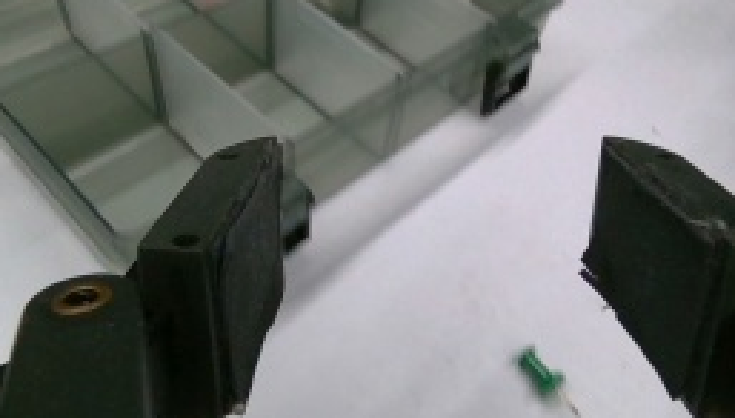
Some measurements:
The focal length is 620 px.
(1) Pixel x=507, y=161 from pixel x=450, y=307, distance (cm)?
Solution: 6.9
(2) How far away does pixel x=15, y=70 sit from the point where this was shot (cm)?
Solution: 22.8
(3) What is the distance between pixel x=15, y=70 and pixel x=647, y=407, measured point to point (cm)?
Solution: 24.0
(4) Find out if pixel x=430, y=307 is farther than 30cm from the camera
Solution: No.
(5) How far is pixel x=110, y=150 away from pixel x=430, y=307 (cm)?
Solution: 11.8
